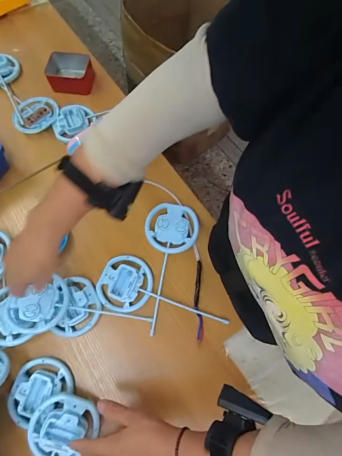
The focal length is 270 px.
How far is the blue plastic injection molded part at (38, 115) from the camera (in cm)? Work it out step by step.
Edge pixels: (12, 114), (58, 114)
Physical size ≈ 10.5 cm
Apparent size = 58 − 12 = 46 px
Distance from the camera = focal length × physical size ÷ apparent size = 270 × 10.5 ÷ 46 = 61.6 cm
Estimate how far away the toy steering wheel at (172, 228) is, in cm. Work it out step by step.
Edge pixels: (144, 228), (199, 228)
Physical size ≈ 10.9 cm
Apparent size = 199 − 144 = 55 px
Distance from the camera = focal length × physical size ÷ apparent size = 270 × 10.9 ÷ 55 = 53.5 cm
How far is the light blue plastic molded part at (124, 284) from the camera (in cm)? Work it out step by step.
Edge pixels: (126, 255), (126, 313)
Physical size ≈ 10.9 cm
Apparent size = 313 − 255 = 58 px
Distance from the camera = focal length × physical size ÷ apparent size = 270 × 10.9 ÷ 58 = 50.7 cm
